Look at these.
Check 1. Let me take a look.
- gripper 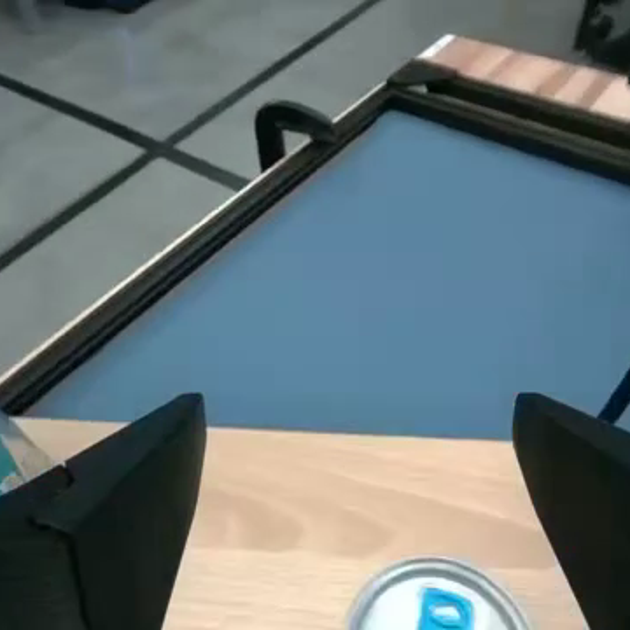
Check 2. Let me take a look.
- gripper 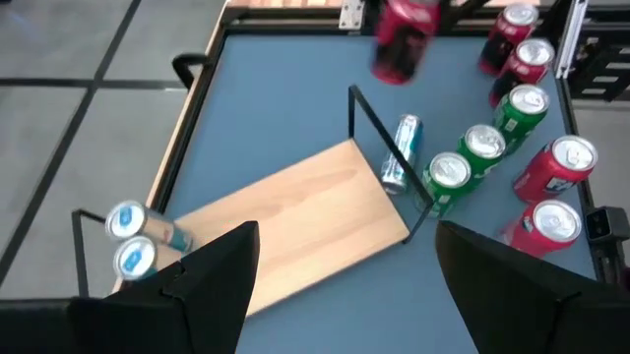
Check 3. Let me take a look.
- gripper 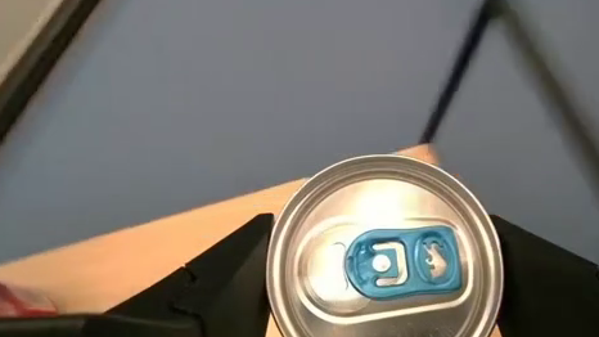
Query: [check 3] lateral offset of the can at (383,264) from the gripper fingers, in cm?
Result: right by 0.1
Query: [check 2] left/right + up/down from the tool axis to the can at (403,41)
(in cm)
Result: right by 9.2 and up by 8.1
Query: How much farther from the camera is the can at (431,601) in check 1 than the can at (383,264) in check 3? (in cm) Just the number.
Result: 6.6
